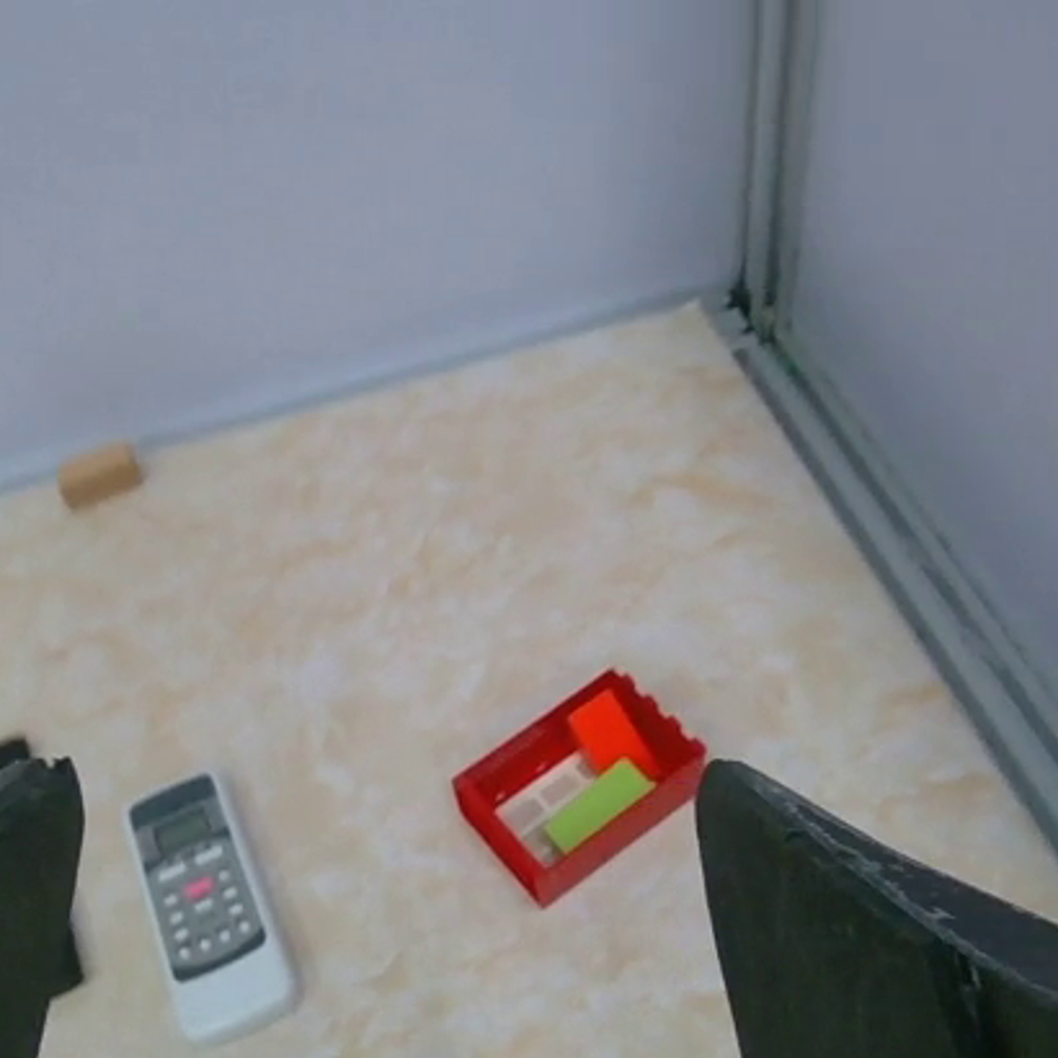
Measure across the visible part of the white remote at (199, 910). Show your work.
True size ≈ 5.2 cm
Edges: (156, 924), (264, 890)
Size in the image = √((264 - 156)² + (924 - 890)²) = 113 px
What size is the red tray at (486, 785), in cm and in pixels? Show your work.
True size ≈ 10.2 cm
Edges: (491, 848), (670, 718)
Size in the image = √((670 - 491)² + (848 - 718)²) = 221 px
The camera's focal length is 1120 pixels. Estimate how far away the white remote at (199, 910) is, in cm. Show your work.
Distance = focal length · true size / size in the image = 1120 · 5.2 / 113 = 51.5 cm
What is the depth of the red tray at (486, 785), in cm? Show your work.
Distance = focal length · true size / size in the image = 1120 · 10.2 / 221 = 51.7 cm
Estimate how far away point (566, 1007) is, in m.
0.470
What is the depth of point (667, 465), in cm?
65.5
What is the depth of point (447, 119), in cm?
65.5
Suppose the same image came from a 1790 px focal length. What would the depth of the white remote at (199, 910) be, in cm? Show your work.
Distance = focal length · true size / size in the image = 1790 · 5.2 / 113 = 82.4 cm
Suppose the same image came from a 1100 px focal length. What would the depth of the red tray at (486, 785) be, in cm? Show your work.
Distance = focal length · true size / size in the image = 1100 · 10.2 / 221 = 50.8 cm
